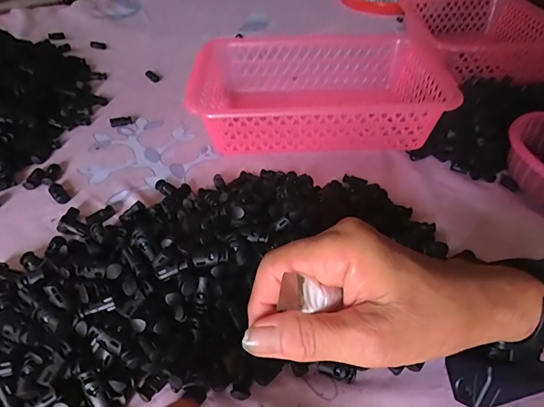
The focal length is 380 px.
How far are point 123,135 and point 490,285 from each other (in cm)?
43.8

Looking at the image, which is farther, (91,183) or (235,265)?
(91,183)

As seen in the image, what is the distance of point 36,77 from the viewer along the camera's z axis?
50.1 centimetres

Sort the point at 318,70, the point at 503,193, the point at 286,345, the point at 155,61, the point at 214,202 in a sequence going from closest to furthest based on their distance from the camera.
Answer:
the point at 286,345 → the point at 214,202 → the point at 503,193 → the point at 318,70 → the point at 155,61

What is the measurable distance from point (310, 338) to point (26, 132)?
1.415 ft

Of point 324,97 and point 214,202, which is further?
point 324,97

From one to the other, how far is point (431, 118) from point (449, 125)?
7.9 cm

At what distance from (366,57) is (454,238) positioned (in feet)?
0.98

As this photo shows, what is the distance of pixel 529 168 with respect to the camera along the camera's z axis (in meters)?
0.40

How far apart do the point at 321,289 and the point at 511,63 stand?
1.695 ft

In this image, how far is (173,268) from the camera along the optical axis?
0.28 metres

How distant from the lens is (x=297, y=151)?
45.7 centimetres

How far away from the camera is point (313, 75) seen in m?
0.56

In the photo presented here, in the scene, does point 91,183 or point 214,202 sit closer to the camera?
point 214,202

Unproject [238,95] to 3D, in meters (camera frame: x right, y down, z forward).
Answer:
(-0.050, -0.161, 0.574)

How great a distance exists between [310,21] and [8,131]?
558 millimetres

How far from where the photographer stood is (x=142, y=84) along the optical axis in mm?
588

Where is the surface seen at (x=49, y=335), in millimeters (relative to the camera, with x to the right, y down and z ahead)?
(-147, 87, 254)

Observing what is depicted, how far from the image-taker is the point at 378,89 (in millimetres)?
568

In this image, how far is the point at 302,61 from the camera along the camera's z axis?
55.5cm

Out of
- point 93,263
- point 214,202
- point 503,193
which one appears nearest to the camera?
point 93,263

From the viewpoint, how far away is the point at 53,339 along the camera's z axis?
25.4 centimetres

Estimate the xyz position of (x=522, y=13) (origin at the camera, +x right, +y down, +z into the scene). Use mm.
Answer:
(410, -311, 627)
